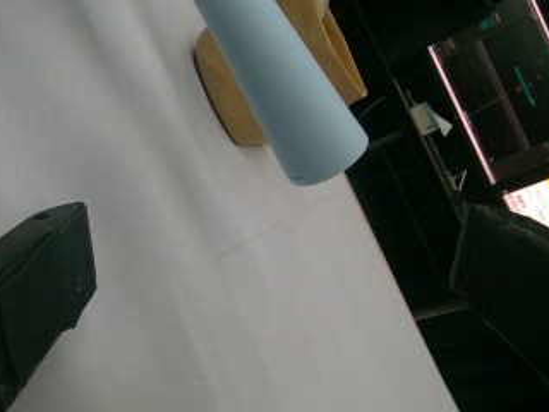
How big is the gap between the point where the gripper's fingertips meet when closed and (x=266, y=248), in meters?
0.098

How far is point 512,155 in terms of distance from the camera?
150.7cm

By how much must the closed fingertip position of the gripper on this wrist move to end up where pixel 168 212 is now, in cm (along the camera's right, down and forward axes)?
(-4.2, -0.4, 3.8)

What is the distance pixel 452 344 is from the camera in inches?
67.86

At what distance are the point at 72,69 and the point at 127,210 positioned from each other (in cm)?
5.9

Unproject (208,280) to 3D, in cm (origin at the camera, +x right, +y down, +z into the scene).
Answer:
(-2.8, 3.1, 15.5)

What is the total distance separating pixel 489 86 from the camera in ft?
4.975

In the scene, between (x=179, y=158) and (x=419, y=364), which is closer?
(x=179, y=158)

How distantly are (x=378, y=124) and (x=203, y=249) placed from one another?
1.553 m

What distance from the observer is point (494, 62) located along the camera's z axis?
1.503 m

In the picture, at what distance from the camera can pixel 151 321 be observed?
0.122 meters

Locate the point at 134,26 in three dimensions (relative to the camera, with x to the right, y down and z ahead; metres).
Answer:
(-0.071, -0.091, 0.182)

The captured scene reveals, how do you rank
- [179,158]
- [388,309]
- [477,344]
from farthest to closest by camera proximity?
[477,344] > [388,309] > [179,158]

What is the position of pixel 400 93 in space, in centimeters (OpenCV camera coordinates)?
(36.8, -33.2, 113.3)

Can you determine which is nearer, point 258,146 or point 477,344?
point 258,146

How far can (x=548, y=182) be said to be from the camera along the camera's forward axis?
1443mm

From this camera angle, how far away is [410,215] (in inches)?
64.92

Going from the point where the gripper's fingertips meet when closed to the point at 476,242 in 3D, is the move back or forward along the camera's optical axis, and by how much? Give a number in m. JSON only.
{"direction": "back", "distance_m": 0.023}

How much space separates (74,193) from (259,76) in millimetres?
71

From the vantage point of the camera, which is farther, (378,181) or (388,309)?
(378,181)

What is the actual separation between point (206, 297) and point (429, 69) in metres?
1.693

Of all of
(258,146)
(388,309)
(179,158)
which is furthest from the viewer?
(388,309)

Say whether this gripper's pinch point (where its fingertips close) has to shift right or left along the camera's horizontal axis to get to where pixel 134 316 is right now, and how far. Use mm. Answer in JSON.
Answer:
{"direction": "left", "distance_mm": 44}

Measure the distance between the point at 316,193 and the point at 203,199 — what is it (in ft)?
0.530

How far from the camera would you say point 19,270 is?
0.058 m

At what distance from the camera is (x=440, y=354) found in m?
1.764

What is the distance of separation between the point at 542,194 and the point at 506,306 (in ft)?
5.410
